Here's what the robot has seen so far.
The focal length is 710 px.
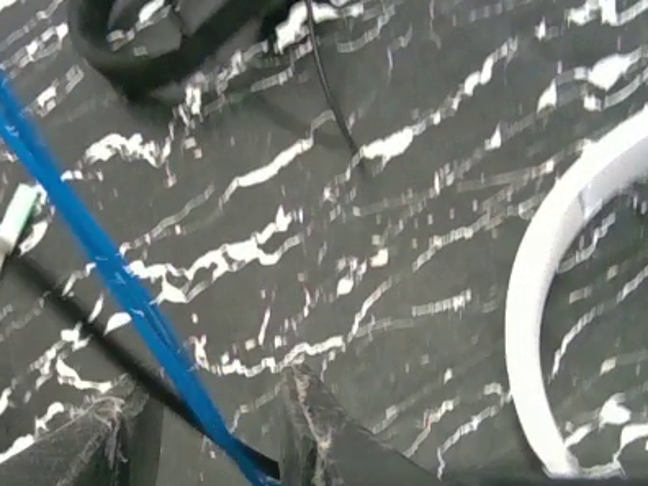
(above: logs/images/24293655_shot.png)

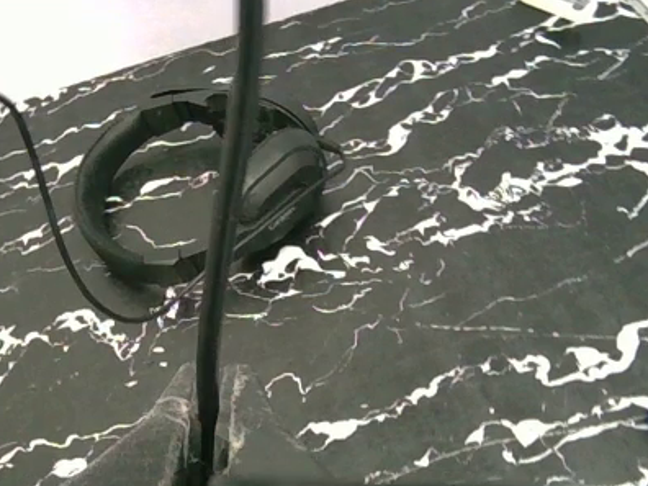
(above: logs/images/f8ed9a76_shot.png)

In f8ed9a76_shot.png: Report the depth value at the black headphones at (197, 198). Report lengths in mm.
532 millimeters

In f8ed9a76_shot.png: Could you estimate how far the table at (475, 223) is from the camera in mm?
502 millimeters

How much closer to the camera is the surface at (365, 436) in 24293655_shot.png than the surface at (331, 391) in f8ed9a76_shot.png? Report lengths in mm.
331 millimeters

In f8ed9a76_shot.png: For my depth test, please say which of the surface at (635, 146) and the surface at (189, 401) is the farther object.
the surface at (635, 146)

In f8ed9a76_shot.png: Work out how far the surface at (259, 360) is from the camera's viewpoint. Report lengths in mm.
447 millimeters

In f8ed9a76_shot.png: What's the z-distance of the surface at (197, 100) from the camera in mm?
531 millimeters

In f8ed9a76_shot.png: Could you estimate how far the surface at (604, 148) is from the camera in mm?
537 millimeters

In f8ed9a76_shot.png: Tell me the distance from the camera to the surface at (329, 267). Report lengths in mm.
488 millimeters

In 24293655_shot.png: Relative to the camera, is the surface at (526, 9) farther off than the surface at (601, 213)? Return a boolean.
true

